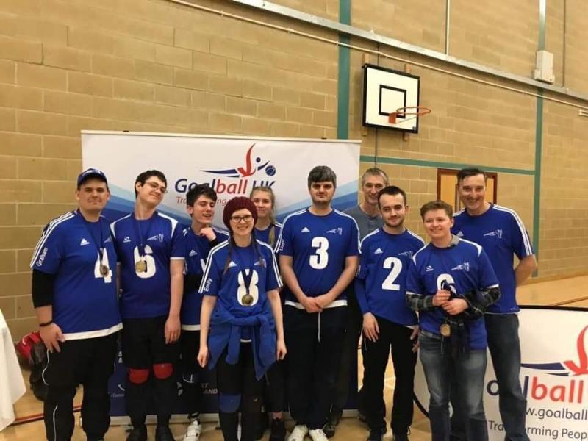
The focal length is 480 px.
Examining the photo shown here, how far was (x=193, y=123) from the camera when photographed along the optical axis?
5.12 meters

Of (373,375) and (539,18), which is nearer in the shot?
(373,375)

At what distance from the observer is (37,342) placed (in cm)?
392

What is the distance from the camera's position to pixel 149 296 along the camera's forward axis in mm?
2637

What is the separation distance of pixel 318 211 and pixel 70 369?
5.08ft

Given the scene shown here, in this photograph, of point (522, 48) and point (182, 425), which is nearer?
point (182, 425)

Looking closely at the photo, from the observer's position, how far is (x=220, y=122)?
209 inches

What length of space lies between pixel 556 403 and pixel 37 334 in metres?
3.91

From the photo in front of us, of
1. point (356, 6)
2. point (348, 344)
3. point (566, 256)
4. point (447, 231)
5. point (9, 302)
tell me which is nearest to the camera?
point (447, 231)

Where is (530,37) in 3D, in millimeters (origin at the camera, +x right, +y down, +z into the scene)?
(4257, -3304, 8617)

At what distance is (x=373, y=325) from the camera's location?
268 cm

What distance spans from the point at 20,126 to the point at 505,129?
7359mm

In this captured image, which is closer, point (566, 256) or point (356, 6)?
point (356, 6)

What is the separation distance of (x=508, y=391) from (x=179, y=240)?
194 cm

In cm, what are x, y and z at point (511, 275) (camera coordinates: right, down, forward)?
(115, 29, 253)

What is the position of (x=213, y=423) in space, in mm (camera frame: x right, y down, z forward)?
(-530, 1339, 3150)

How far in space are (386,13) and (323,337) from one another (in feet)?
17.5

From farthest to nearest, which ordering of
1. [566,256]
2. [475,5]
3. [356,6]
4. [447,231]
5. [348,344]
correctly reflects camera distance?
[566,256] → [475,5] → [356,6] → [348,344] → [447,231]

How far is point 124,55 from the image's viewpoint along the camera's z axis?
4.68 metres

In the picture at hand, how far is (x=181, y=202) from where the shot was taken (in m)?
3.26

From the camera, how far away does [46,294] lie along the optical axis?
234cm

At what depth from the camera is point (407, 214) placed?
700 centimetres

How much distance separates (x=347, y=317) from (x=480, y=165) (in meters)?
5.98
